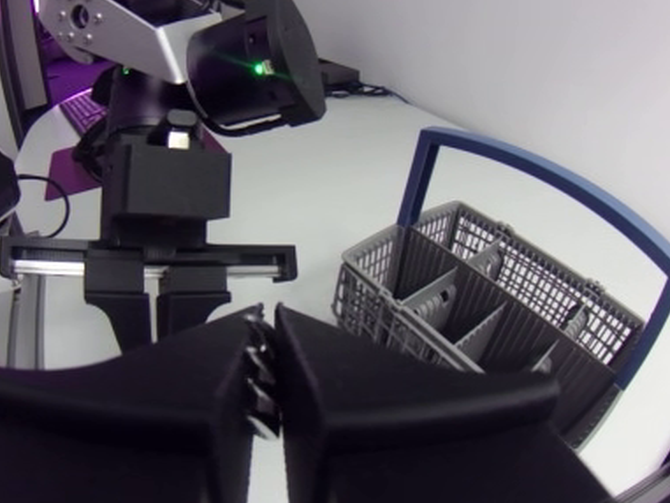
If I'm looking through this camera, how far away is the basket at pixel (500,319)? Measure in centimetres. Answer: Estimated at 28.6 cm.
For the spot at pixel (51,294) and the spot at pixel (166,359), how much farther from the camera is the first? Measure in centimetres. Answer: My estimate is 32.8 cm.
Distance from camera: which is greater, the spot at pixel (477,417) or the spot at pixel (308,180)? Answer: The spot at pixel (308,180) is farther.
